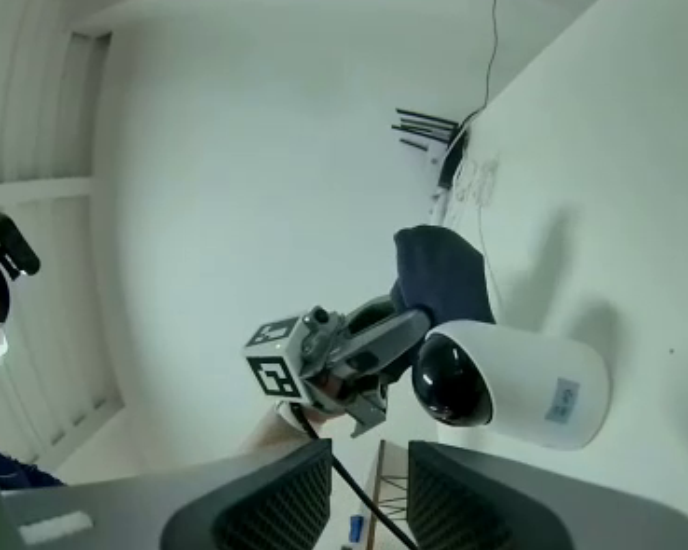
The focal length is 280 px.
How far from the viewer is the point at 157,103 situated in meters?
1.168

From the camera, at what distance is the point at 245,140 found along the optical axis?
1121mm

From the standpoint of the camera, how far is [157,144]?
122.2 cm

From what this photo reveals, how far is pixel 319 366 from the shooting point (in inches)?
9.32

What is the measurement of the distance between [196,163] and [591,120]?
54.88 inches

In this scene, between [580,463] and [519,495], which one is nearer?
[519,495]

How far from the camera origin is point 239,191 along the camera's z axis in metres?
1.185

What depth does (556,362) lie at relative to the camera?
0.407 feet

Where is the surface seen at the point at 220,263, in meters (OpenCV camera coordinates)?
(-0.578, -0.059, 1.297)

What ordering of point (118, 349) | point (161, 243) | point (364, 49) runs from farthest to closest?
point (118, 349) > point (161, 243) > point (364, 49)

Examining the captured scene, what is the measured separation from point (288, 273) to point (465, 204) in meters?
0.830

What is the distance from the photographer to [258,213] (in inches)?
47.09

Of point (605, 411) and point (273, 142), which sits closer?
point (605, 411)

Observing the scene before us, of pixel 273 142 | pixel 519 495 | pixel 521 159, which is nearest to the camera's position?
pixel 519 495

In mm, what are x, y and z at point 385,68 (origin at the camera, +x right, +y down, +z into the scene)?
(134, -771, 932)

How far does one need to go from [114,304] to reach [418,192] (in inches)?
74.74

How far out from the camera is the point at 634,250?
0.116 meters

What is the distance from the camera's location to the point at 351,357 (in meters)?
0.229

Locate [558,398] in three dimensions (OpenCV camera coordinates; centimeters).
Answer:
(11.4, 6.4, 11.7)

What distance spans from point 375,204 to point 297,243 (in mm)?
363

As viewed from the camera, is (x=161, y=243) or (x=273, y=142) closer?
(x=273, y=142)

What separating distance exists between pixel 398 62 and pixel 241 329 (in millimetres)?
1341

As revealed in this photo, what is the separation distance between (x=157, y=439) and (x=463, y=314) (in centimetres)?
261.7
